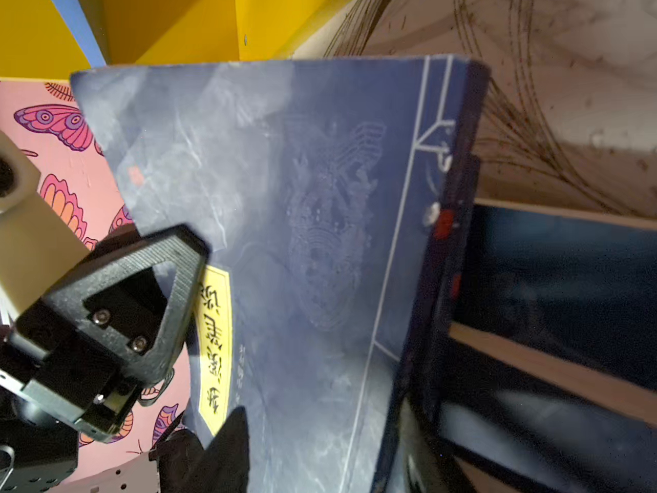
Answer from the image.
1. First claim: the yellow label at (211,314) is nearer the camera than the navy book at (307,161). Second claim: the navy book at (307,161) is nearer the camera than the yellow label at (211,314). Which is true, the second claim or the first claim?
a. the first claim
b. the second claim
b.
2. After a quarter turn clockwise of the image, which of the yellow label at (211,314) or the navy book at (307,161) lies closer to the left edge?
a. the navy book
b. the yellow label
b.
